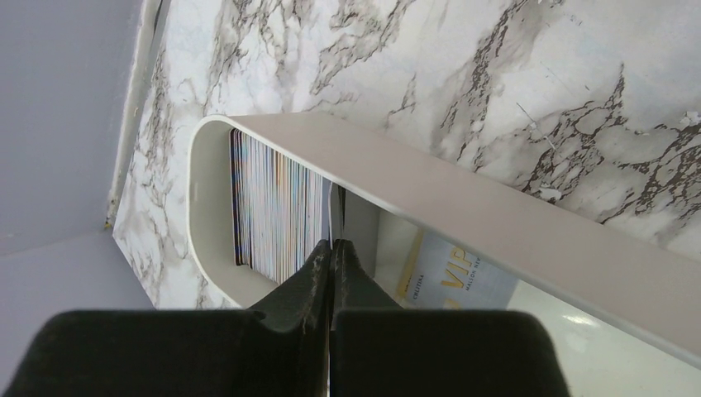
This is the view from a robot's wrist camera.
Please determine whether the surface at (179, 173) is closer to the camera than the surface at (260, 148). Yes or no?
No.
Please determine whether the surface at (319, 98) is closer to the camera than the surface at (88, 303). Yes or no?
Yes.
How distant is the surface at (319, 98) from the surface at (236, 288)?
5.0 inches.
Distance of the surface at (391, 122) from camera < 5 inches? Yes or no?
No.
